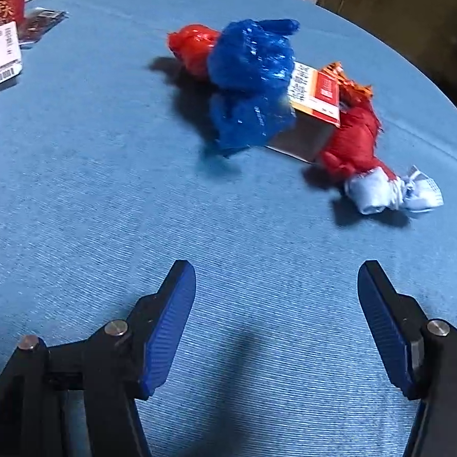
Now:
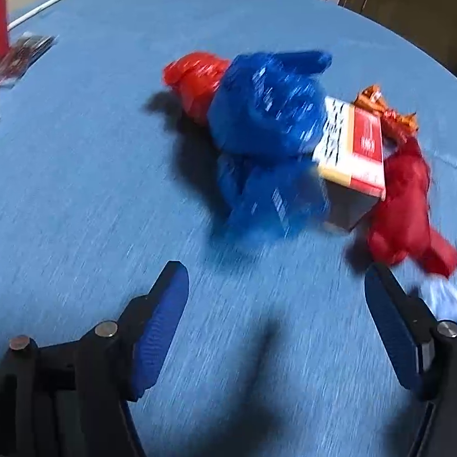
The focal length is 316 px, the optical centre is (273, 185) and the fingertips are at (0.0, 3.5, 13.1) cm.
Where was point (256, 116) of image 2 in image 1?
[243, 60]
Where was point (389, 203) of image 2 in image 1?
[342, 134]
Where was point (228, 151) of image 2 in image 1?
[220, 88]
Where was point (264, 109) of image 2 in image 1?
[250, 54]
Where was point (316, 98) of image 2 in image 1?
[287, 51]
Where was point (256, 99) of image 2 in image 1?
[244, 48]
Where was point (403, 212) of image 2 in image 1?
[352, 140]
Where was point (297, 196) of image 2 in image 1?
[273, 113]
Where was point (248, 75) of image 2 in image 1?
[238, 32]
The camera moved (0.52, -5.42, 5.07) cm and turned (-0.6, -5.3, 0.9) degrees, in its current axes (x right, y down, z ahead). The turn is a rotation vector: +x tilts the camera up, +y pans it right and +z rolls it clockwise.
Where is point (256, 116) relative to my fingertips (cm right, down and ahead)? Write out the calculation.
Same point in image 1: (243, 60)
Lens distortion: too large to triangulate
Depth ≈ 15.8 cm
Right of the camera = (x - centre x) * depth / focal length = (256 - 273) * 15.8 / 316 = -0.9 cm
Down from the camera = (y - centre y) * depth / focal length = (116 - 185) * 15.8 / 316 = -3.5 cm
From the fingertips = (right, down, depth) - fingertips = (-0.9, -3.5, 15.8) - (0.0, 3.5, 13.1) = (-0.9, -7.0, 2.7) cm
Would closing now pinch that exact spot? no
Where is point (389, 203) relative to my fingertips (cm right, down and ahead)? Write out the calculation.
Same point in image 1: (342, 134)
Lens distortion: small
Without the rotation = (342, 134) rotated by (0.6, 5.3, -0.9) degrees = (373, 128)
Shift in y = 128 - 203 = -75 px
Pixels from centre = 128 - 185 = -57 px
Depth = (focal length * move down - pixels from centre * move ahead) / shift = (316 * (-5.42) - (-57) * 5.07) / (-75) = (-1712.72 - (-288.99)) / (-75) = -1423.73 / (-75) = 19.0 cm
Right of the camera ≈ 7.3 cm
Down from the camera ≈ 1.1 cm
From the fingertips = (right, down, depth) - fingertips = (7.3, 1.1, 19.0) - (0.0, 3.5, 13.1) = (7.3, -2.4, 5.9) cm
Would closing now pinch that exact spot? no
